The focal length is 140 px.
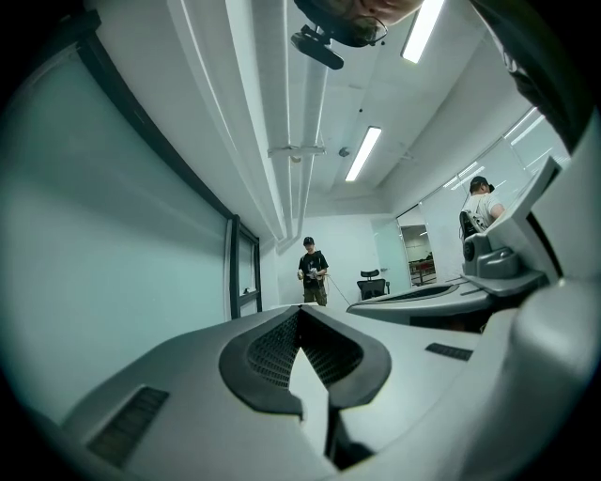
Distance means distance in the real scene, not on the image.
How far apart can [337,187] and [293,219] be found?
5.228ft

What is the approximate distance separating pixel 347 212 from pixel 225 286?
3.318 m

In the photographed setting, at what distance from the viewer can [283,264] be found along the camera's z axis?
324.5cm

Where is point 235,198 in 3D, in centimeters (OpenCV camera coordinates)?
(-54.4, -33.5, 108.3)

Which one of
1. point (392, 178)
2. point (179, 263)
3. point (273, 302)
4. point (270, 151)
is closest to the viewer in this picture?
point (179, 263)

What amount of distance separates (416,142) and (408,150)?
273 mm

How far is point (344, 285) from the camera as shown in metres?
3.156

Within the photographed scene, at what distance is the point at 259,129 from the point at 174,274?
104.3 centimetres

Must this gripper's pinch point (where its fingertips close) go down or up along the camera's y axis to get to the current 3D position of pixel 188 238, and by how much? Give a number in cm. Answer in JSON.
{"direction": "up", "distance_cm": 6.2}

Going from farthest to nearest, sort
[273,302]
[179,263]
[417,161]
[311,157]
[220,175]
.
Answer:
[417,161] → [273,302] → [311,157] → [220,175] → [179,263]

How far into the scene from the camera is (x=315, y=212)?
11.757ft

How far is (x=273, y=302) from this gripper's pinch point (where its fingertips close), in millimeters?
2223

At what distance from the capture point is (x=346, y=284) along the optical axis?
3.166 metres

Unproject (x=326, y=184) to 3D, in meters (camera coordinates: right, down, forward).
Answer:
(0.651, -1.452, 3.595)

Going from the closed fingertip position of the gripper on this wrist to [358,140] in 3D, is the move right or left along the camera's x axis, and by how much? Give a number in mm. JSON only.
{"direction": "right", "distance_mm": 1055}

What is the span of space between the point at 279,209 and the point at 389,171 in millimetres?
3171

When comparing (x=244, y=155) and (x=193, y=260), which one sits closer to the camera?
(x=193, y=260)

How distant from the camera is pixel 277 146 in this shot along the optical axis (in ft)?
2.831

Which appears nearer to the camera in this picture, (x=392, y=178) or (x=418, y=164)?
(x=418, y=164)

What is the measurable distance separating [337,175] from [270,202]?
7.692 feet

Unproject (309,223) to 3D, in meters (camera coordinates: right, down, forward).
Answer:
(0.193, -0.407, 3.502)

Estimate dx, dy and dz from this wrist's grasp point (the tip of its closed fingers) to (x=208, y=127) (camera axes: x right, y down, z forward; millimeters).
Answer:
(-421, -550, 354)

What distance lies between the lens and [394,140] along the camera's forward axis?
2.217 metres

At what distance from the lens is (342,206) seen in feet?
12.068

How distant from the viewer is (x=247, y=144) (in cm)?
82.3

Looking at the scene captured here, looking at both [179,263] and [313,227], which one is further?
[313,227]

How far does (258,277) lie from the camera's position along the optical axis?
2.124m
